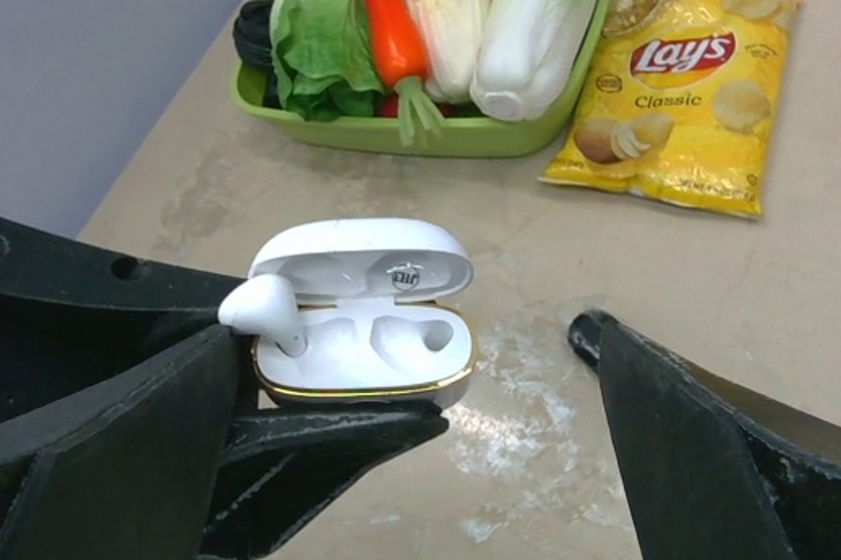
What distance is the charging case from the camera at? 152 mm.
What distance is the lid at (x=401, y=259) from the camera at? 149 mm.
What distance is the white earbud from the camera at? 143 mm.
will need to grip the white earbud, how wide is it 17 mm.
Guess the length of the lid at (x=401, y=259). 50 mm.
